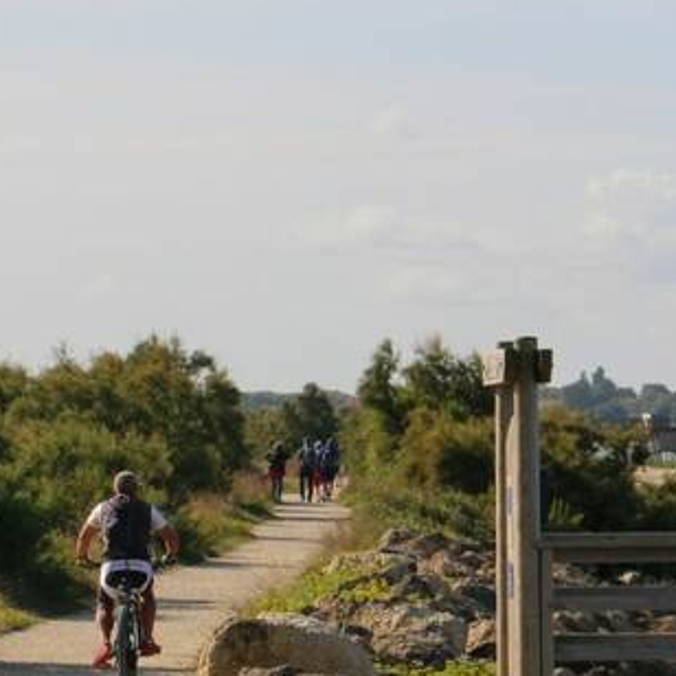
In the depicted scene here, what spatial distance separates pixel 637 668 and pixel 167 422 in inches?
1658

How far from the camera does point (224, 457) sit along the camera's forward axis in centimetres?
7514

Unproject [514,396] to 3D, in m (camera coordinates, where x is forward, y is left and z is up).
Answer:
(18.93, -1.12, -0.37)

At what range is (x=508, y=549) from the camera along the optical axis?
19115mm

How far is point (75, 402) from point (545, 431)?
22.7 metres

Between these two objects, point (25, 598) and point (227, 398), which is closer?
point (25, 598)

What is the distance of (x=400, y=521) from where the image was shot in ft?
141

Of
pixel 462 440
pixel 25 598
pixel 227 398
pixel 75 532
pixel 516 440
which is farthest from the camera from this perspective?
pixel 227 398

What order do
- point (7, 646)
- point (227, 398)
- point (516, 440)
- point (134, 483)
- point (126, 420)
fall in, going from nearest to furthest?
point (516, 440)
point (134, 483)
point (7, 646)
point (126, 420)
point (227, 398)

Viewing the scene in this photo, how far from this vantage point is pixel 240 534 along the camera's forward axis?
54261 millimetres

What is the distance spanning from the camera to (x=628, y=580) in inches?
1564

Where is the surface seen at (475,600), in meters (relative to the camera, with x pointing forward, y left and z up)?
(30.46, -1.40, -2.68)

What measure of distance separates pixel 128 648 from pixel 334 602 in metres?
5.13

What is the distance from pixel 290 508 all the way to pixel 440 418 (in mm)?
23507

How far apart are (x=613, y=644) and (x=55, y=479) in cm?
2947

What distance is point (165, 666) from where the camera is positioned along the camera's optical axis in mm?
25815

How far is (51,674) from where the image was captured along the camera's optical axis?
82.6 ft

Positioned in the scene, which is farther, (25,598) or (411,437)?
(411,437)

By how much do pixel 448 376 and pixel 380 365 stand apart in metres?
12.8

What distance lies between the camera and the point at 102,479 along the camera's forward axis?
49.3m

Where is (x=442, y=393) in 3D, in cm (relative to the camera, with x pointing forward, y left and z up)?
(5773, -202, -108)

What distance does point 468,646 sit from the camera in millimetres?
25106
